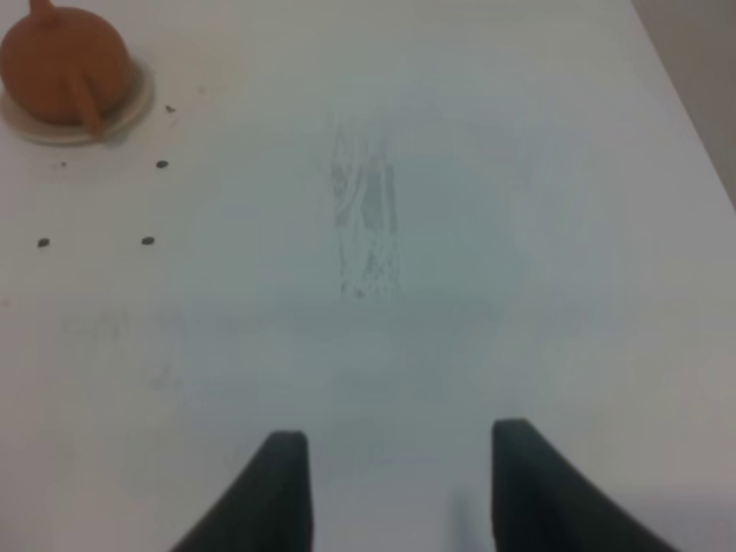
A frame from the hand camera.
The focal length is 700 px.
Give me the direct distance from the teapot seen at 58,69 to the spot at pixel 320,512. Give it in centimetres. Digits only.
Answer: 34.3
what depth is the spot at pixel 673,377 at
Give it in centimetres. Digits only.
Answer: 41.2
What's the z-distance of the teapot seen at 58,69 from the camera in centimetres? Digits only.
Answer: 48.0
Estimate how far the spot at pixel 673,377 lies from the spot at pixel 593,444 in the physical scene. Give it in centimetres. Digits only.
Answer: 7.0
Could you work out the distance between the spot at pixel 188,317 and the spot at pixel 585,211 in centimetres? Digits only.
Answer: 27.7
How much greater is the camera distance to the spot at pixel 225,108 than to the spot at pixel 593,444 in centimetres? Digits only.
Answer: 15.2
